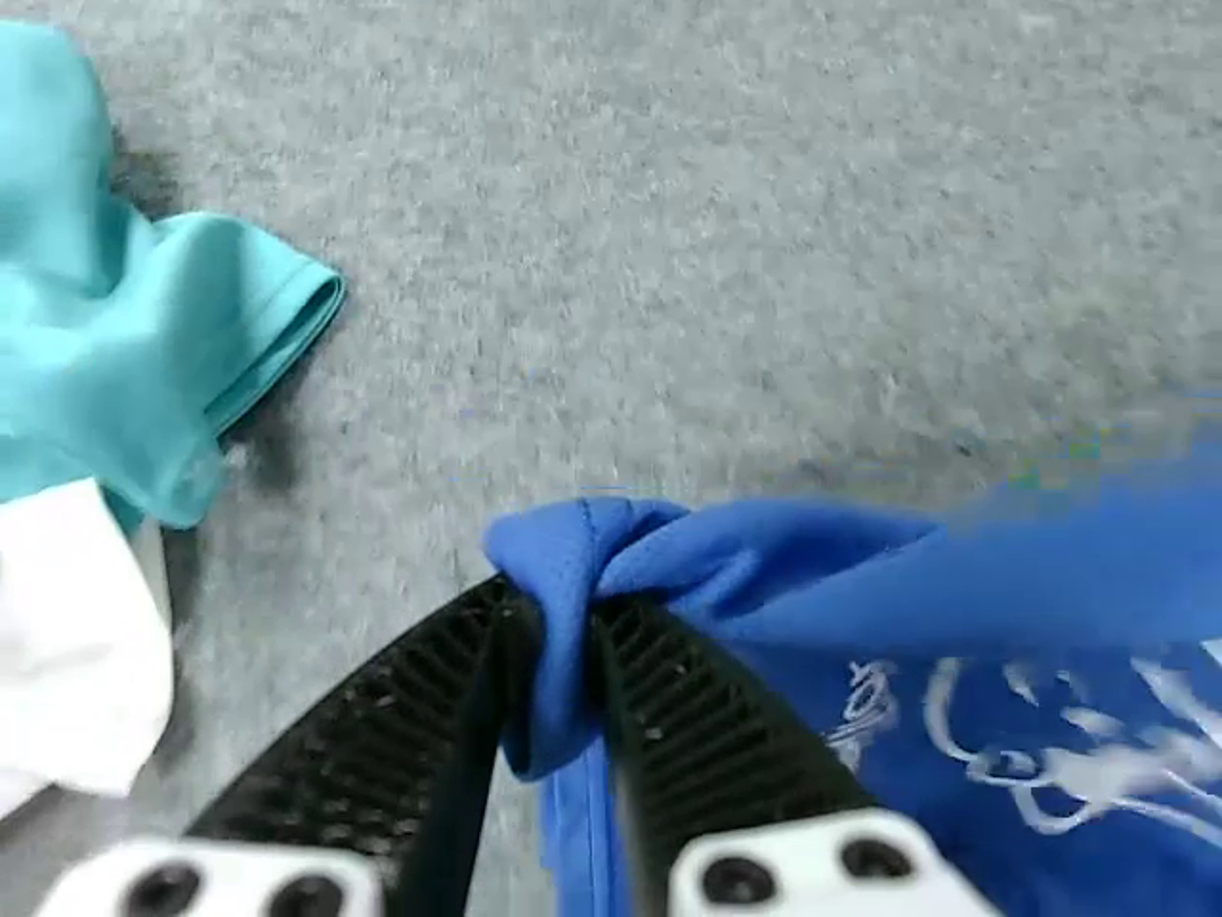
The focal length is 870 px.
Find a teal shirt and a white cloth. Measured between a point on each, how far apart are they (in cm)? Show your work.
Teal shirt: at (134, 325), depth ≈ 24.0 cm
White cloth: at (67, 652), depth ≈ 25.1 cm
Difference across the image ≈ 9.6 cm
Depth difference = 25.1 - 24.0 = 1.1 cm
Distance = √(difference across the image² + depth difference²) = √(9.6² + 1.1²) = 9.7 cm
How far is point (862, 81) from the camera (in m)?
0.323
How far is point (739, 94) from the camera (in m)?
0.322
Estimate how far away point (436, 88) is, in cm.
32.7
